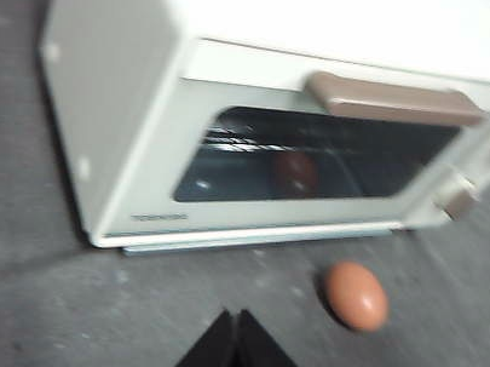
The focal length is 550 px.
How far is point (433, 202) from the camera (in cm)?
51.0
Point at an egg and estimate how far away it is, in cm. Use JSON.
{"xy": [358, 297], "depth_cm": 44.5}
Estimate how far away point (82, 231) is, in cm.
40.2
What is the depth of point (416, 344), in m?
0.47
